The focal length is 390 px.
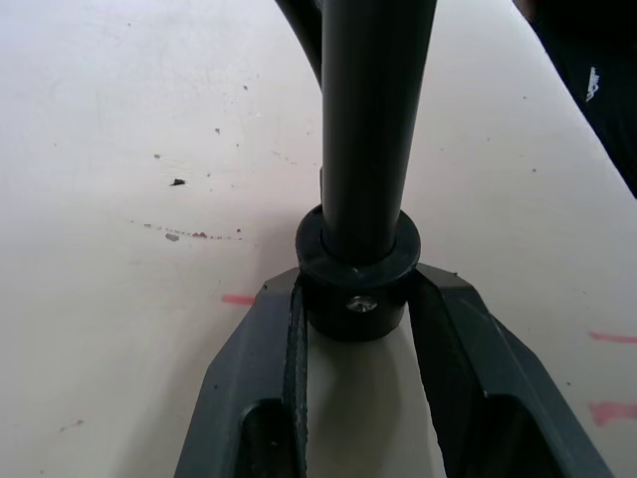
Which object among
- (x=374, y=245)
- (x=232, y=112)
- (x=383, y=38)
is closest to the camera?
(x=383, y=38)

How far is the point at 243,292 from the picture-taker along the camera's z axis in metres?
0.109

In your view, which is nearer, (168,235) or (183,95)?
(168,235)

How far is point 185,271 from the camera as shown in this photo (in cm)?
11.2

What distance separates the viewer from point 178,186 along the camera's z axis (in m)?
0.130

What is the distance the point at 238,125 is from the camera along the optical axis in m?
0.151

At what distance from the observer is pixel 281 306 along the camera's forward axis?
0.076 m

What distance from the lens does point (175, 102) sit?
6.19 inches

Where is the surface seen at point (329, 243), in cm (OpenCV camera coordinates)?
(0.2, 0.1, 8.4)

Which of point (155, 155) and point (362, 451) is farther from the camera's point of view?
point (155, 155)

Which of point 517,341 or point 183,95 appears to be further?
point 183,95

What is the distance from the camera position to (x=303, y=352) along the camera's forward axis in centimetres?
7.8

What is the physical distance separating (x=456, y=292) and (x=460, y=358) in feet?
0.050

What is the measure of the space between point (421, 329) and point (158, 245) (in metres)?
0.078

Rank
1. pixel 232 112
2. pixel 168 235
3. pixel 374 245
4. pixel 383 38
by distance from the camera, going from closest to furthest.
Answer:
pixel 383 38 → pixel 374 245 → pixel 168 235 → pixel 232 112

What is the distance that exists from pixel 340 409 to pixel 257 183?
0.077 meters

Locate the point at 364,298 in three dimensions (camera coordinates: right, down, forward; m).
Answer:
(0.009, 0.012, 0.082)

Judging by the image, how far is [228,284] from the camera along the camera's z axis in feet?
0.360

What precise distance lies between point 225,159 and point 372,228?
0.264 ft

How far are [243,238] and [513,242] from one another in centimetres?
8.4

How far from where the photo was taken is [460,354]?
0.213ft

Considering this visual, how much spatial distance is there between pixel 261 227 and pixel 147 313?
41 millimetres

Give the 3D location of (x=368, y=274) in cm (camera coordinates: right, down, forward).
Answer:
(1.0, 0.7, 8.2)
